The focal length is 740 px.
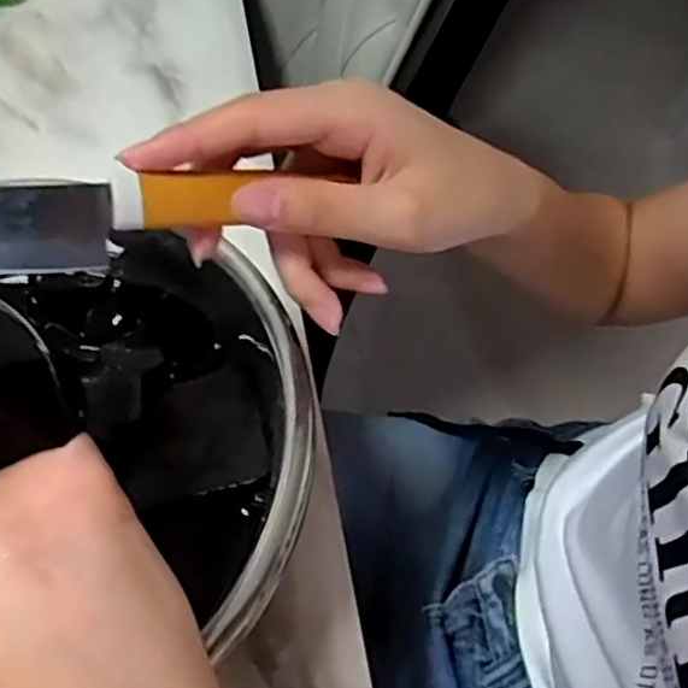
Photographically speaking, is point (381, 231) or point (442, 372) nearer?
point (381, 231)

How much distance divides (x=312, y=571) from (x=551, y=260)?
198mm

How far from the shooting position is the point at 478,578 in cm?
51.1

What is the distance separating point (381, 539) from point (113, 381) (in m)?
0.32

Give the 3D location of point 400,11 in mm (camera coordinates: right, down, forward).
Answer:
(36, -219, 472)

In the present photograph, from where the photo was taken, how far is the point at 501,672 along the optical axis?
47.8 centimetres

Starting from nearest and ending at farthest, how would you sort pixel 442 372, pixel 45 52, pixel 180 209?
pixel 180 209
pixel 45 52
pixel 442 372

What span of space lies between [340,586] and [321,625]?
21mm

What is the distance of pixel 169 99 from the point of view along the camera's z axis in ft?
1.73

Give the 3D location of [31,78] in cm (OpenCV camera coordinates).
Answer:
(-22.9, -19.4, 51.8)

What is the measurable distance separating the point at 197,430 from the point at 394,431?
0.25 m

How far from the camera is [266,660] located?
34.5 cm

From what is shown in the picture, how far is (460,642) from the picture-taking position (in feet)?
1.76

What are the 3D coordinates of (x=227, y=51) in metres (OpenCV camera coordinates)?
(-0.092, -0.229, 0.557)

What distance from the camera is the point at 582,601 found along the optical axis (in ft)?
1.30

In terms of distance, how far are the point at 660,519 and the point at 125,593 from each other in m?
0.21

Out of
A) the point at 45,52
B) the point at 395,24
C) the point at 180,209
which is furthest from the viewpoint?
the point at 45,52

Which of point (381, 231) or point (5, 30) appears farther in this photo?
point (5, 30)

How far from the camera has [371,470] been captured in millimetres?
625

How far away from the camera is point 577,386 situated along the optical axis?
45.44 inches

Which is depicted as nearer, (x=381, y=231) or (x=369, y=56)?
(x=381, y=231)

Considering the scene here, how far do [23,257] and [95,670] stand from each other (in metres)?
0.12

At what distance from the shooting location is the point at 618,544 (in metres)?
0.38
